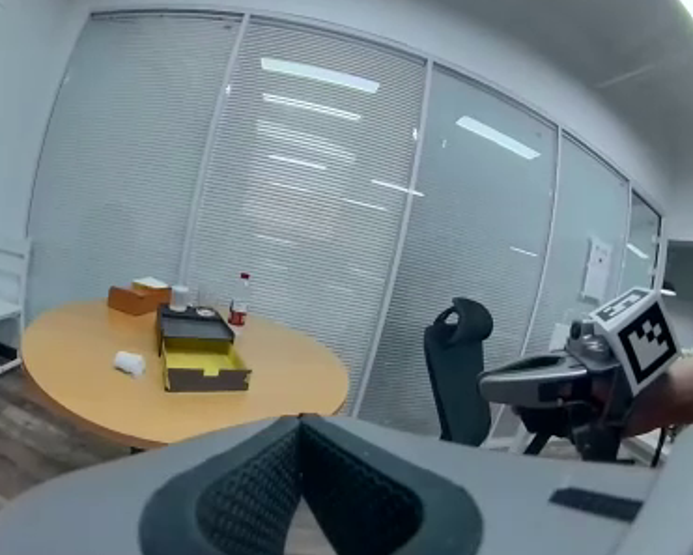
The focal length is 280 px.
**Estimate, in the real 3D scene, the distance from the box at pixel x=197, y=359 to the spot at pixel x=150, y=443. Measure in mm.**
332 mm.

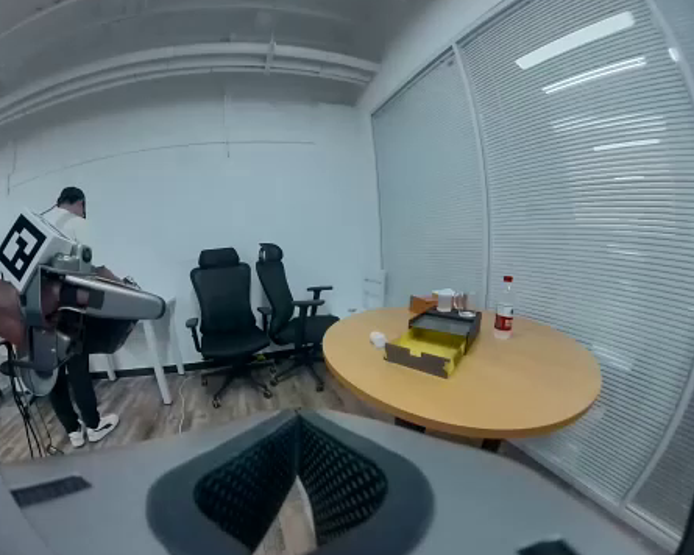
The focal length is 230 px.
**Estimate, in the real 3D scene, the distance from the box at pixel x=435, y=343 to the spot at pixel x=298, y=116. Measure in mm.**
2427 mm.

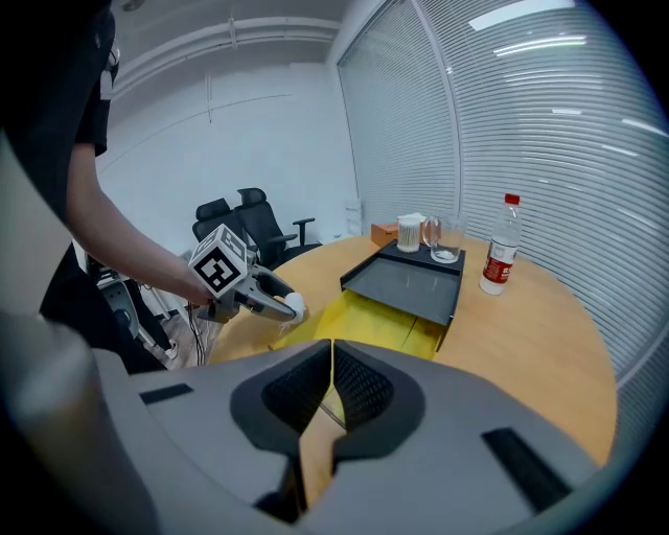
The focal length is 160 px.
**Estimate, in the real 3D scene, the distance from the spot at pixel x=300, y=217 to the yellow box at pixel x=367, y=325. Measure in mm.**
1633 mm.

